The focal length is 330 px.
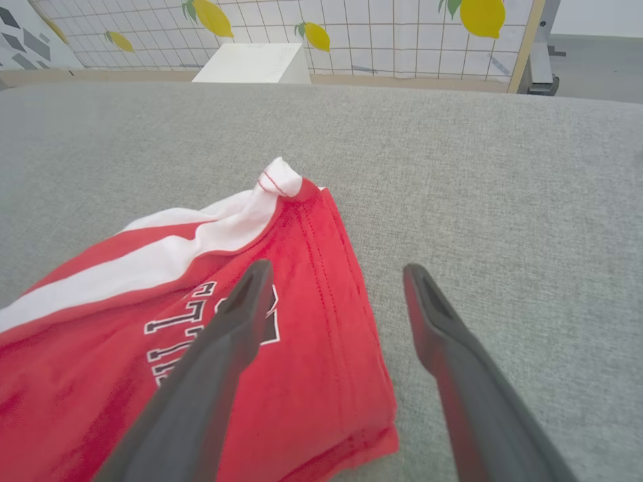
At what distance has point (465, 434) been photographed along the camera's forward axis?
0.215 feet

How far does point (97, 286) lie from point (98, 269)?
0.036 ft

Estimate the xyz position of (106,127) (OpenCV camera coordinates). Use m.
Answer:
(-0.200, -0.106, 0.308)

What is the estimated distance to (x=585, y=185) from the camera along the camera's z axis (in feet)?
0.612

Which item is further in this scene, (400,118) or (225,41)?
(225,41)

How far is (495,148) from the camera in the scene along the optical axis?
0.704ft

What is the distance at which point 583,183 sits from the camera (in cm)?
18.7

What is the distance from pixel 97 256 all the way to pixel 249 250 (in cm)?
8.2

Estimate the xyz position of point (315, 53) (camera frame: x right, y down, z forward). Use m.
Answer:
(-0.012, -0.434, 0.761)

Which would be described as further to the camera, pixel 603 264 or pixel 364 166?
pixel 364 166

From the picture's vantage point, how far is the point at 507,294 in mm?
159

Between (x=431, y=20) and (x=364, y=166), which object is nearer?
(x=364, y=166)

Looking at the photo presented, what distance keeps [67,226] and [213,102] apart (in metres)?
0.158

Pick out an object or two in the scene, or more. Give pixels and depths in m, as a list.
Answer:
- small white box [251,63]: 0.749 m
- shorts [117,349]: 0.142 m

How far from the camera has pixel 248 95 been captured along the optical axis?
299mm

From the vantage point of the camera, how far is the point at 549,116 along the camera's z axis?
0.739 feet

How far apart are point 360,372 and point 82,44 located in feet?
4.187

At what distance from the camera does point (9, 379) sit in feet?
0.462
